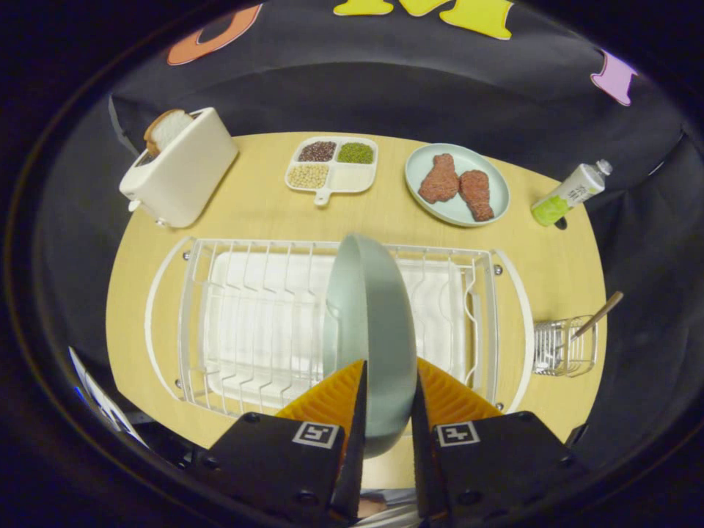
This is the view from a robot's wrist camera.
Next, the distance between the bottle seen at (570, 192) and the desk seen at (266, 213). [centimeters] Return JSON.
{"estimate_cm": 53.7}
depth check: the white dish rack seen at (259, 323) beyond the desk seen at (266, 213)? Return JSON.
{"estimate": false}
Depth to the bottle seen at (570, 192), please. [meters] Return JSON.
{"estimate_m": 0.254}
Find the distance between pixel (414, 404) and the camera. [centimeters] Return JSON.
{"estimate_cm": 9.0}
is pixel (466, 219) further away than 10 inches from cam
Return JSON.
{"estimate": true}
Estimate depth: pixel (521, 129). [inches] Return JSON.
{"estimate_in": 15.3}
